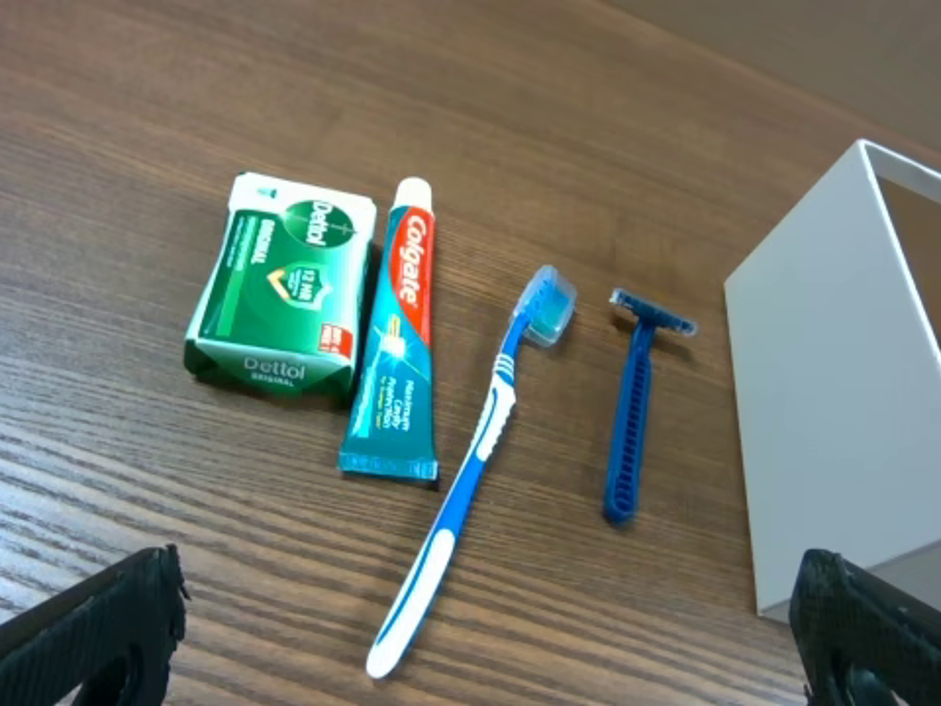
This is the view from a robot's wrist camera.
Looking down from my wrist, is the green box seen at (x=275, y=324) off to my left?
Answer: Yes
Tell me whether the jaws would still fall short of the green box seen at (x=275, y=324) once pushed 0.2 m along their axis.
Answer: No
